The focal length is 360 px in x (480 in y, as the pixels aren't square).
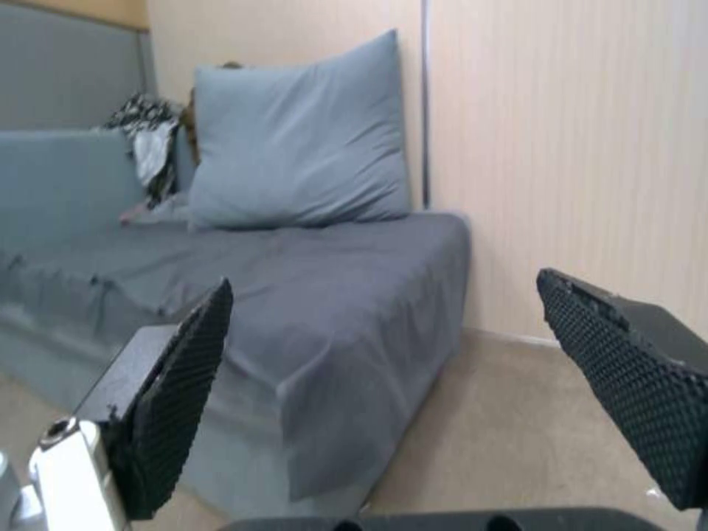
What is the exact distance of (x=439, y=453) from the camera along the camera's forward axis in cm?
66.5

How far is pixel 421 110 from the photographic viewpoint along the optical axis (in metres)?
1.027

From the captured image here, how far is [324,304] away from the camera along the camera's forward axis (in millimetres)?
441

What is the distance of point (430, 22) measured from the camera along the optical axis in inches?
38.21

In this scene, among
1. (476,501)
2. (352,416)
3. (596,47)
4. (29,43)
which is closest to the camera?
(352,416)

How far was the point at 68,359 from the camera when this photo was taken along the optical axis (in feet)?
2.391

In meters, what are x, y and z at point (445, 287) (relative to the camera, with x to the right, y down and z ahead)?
(0.177, 0.026, 0.688)

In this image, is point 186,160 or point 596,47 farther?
point 186,160

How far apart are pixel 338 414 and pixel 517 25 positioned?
864 mm

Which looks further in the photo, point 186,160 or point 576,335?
point 186,160

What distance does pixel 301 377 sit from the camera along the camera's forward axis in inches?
13.47

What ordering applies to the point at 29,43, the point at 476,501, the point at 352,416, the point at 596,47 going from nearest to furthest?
the point at 352,416 < the point at 476,501 < the point at 596,47 < the point at 29,43

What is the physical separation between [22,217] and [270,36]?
878 millimetres

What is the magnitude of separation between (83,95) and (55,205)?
1.282ft

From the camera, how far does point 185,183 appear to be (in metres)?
1.363

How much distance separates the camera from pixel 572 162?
876 mm

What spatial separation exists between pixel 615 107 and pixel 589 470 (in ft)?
1.992

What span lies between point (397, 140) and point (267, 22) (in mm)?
586

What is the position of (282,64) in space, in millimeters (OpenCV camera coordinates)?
(-239, -519, 1205)

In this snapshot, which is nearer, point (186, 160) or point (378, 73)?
point (378, 73)

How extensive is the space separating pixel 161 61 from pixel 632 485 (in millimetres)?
1824

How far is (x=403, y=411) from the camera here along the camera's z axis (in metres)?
0.479

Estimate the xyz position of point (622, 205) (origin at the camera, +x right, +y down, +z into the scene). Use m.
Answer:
(0.638, -0.116, 0.845)
